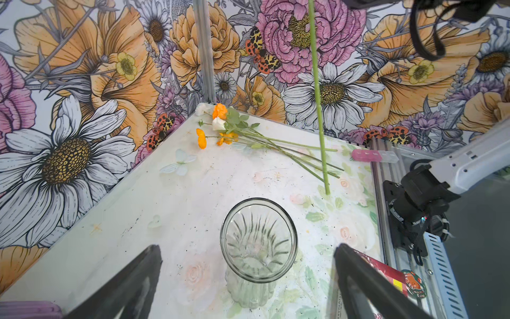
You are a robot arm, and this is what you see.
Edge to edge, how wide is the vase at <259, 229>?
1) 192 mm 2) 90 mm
2) 90 mm
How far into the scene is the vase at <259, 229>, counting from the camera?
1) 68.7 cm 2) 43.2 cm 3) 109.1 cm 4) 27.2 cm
4) 27.2 cm
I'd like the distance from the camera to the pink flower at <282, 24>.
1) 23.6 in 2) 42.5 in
1) 23.6 in
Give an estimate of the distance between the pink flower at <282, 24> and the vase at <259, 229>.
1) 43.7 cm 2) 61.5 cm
2) 61.5 cm
